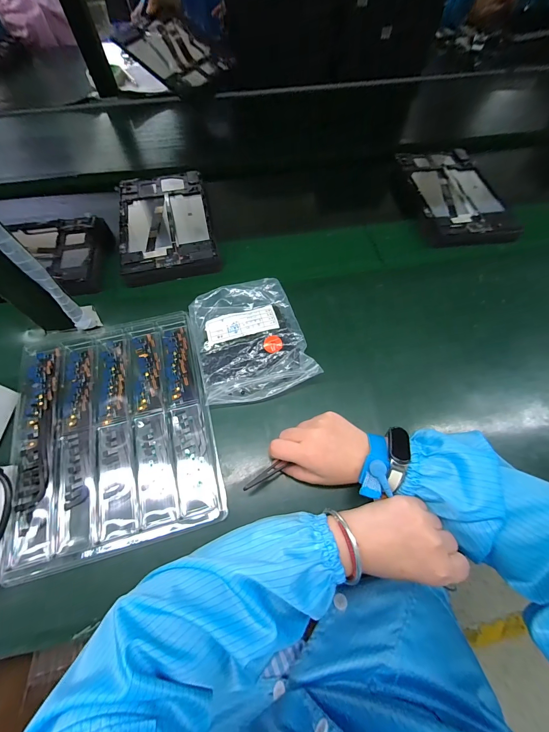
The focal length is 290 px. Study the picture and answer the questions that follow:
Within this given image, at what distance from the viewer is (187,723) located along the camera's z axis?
0.207m

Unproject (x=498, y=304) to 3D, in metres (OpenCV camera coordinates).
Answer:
(0.344, -0.095, 0.440)

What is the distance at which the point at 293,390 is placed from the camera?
0.366 meters

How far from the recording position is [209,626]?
21.8 cm

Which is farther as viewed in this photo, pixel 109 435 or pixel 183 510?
pixel 109 435

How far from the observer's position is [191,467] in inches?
12.89

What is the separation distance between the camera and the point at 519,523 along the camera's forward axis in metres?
0.259

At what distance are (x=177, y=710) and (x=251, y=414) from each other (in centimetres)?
24.4

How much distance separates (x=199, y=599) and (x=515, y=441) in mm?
378

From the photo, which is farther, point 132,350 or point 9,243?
point 132,350

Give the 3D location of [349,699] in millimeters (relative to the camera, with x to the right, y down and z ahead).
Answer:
(75, 332, 291)

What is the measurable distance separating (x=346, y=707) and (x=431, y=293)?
0.502m

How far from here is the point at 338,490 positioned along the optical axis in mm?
328

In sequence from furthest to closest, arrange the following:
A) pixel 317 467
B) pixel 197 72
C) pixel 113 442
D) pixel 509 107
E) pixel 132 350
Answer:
pixel 509 107
pixel 197 72
pixel 132 350
pixel 113 442
pixel 317 467

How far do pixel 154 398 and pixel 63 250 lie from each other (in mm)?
326

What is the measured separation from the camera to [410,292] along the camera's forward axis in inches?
17.24

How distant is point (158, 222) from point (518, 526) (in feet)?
2.023

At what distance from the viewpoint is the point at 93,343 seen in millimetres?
401

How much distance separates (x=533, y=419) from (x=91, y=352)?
0.580 metres

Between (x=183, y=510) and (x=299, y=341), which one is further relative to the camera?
(x=299, y=341)

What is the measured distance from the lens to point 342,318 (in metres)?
0.423

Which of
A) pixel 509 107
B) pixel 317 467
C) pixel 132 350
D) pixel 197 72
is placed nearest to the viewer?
pixel 317 467

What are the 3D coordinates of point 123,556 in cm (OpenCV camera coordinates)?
(-15.3, 19.3, 29.6)
